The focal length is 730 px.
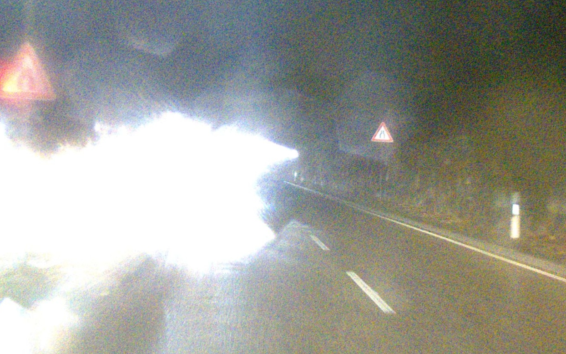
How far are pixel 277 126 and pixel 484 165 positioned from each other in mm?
49089

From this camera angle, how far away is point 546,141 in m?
14.9

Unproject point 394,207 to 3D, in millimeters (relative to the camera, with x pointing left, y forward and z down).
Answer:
(-3778, 24860, 969)

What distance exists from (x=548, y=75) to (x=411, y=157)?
670 cm

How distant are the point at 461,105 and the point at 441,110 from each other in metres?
1.15

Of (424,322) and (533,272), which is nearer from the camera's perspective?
(424,322)

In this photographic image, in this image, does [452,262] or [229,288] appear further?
[452,262]

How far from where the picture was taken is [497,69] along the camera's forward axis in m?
31.4

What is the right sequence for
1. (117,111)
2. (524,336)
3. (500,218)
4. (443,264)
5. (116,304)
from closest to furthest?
(524,336)
(116,304)
(117,111)
(443,264)
(500,218)

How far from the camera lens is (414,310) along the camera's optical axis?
8037 millimetres

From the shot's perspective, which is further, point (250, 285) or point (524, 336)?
point (250, 285)

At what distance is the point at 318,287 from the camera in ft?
31.4

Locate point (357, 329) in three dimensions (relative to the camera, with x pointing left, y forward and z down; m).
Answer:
(-0.72, 7.13, 1.40)

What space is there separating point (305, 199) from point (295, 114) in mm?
7399

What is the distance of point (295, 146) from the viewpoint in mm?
67202

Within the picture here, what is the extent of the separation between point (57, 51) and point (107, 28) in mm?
741

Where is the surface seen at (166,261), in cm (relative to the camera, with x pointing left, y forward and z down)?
(185, 1171, 128)

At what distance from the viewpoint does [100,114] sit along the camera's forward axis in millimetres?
10279

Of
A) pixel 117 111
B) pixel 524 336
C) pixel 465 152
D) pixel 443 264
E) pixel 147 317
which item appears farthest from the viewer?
pixel 465 152

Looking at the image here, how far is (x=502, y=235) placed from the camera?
1517 cm

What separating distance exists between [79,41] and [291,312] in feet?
16.1

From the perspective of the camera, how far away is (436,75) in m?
33.6

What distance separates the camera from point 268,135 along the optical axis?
2642 inches
